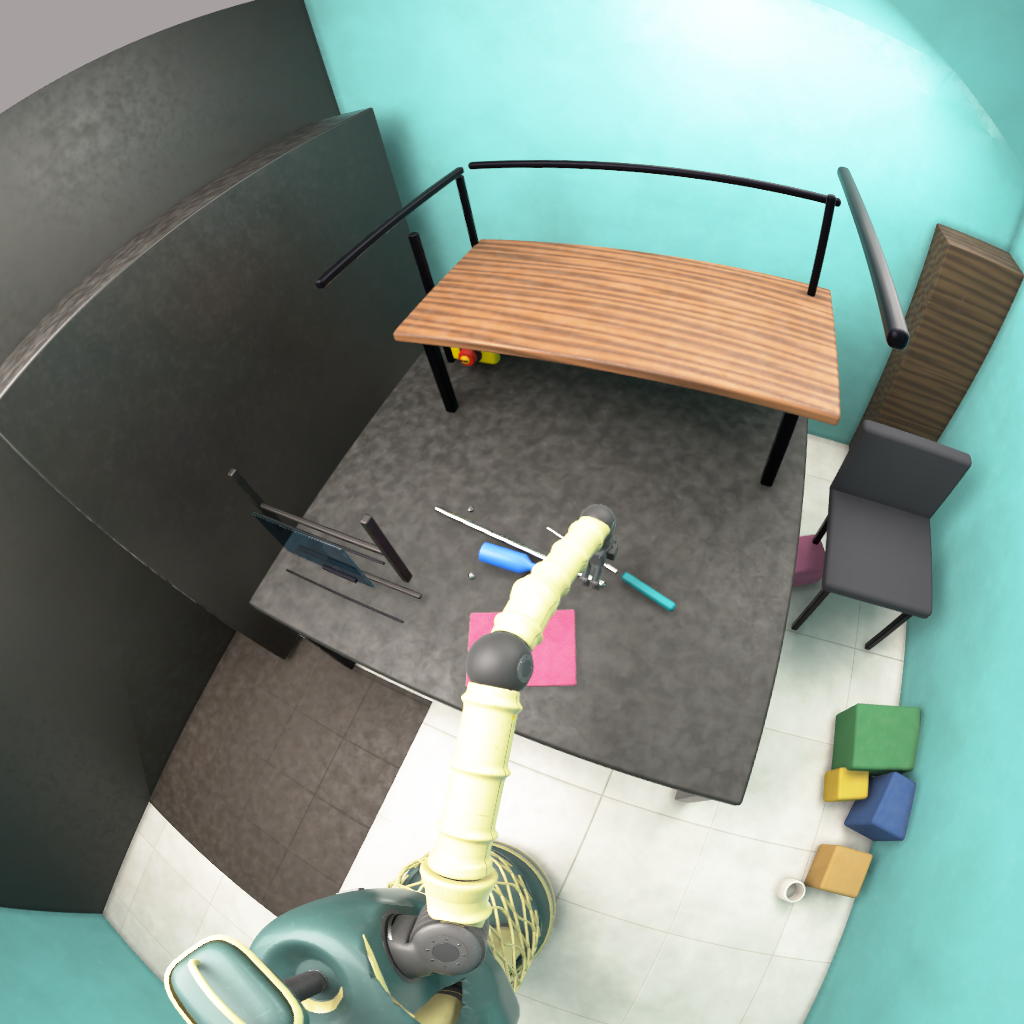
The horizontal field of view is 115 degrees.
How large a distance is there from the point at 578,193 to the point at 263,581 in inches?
81.73

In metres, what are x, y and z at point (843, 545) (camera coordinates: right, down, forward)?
(1.220, 0.123, 1.596)

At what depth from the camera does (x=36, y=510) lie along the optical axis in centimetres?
125.4

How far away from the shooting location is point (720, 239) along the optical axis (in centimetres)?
187.2

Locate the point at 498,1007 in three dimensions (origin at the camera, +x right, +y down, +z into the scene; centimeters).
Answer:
(-2.7, 98.0, 66.5)

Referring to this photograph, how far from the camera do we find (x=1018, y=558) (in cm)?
106.5

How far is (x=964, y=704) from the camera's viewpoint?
3.805ft

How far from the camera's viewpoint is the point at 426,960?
61.1cm

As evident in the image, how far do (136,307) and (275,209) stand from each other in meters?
0.644

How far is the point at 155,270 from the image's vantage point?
114.7 centimetres

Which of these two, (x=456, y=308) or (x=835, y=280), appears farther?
(x=835, y=280)

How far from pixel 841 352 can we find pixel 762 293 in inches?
37.78

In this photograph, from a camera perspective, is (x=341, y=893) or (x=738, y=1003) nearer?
(x=341, y=893)

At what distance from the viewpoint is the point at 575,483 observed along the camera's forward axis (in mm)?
1651

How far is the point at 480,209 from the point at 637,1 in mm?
1301

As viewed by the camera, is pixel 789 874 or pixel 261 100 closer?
pixel 789 874

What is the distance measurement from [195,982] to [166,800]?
2255mm

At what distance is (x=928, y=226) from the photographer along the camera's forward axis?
131.4 cm

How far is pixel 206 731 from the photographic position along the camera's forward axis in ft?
6.789

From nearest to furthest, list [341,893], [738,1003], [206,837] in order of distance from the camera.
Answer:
1. [341,893]
2. [738,1003]
3. [206,837]

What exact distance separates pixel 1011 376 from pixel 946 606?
37.42 inches

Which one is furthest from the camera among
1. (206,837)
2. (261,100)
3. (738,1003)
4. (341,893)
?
(206,837)

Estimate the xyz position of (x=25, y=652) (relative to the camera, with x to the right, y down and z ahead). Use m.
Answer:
(-1.851, 0.535, 1.249)
